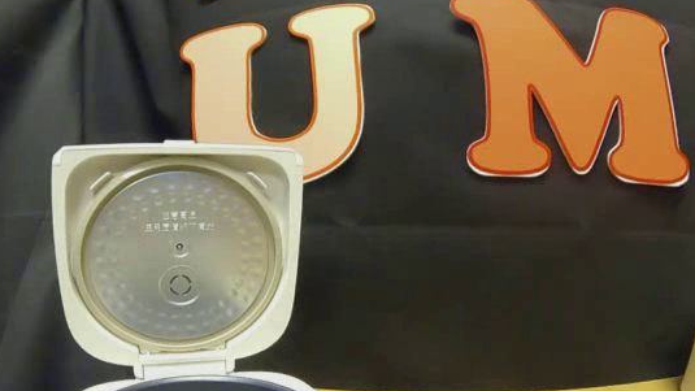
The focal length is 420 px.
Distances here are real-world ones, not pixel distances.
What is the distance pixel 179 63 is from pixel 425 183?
20.38 inches

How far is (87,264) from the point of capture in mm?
327

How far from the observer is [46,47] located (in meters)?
0.681

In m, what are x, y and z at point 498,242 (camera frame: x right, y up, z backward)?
(0.213, -0.066, -0.554)

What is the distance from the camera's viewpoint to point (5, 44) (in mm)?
573

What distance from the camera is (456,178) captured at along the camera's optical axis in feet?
1.836

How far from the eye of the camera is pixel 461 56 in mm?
550

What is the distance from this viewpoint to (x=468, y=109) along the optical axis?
55.0 centimetres

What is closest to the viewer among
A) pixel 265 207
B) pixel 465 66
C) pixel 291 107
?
pixel 265 207

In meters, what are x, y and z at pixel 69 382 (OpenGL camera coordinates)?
(-0.503, -0.384, -0.564)

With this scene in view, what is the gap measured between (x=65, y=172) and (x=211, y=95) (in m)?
0.397

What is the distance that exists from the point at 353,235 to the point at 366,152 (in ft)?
0.448

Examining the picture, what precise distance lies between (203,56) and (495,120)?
494 mm

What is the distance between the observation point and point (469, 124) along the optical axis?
1.806 feet

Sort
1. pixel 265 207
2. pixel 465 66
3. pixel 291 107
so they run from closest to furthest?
pixel 265 207
pixel 465 66
pixel 291 107

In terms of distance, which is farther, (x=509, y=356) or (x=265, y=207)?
(x=509, y=356)

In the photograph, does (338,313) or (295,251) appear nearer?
(295,251)

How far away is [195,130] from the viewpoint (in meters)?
0.670

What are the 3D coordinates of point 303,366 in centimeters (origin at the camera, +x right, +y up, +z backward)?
(-6.6, -32.4, -63.8)

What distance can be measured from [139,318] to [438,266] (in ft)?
1.326

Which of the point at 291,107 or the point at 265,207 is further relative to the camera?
the point at 291,107

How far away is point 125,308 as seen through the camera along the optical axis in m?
0.346

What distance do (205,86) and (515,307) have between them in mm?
635
